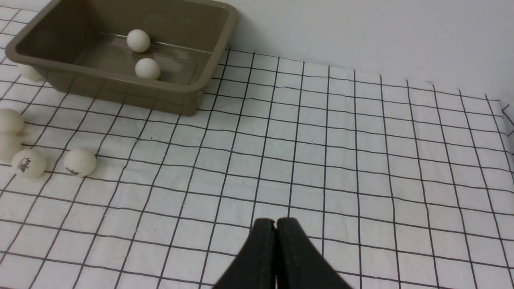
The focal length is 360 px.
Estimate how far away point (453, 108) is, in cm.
64.0
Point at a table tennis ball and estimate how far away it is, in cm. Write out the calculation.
Position in the image: (138, 38)
Edge pixels: (127, 40), (150, 40)
Span in pixels = 150 - 127 = 23 px
True span ~ 4.0 cm
Depth = focal length * true span / span in pixels = 360 * 4.0 / 23 = 62.6 cm
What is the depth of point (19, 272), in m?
0.42
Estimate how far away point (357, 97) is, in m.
0.64
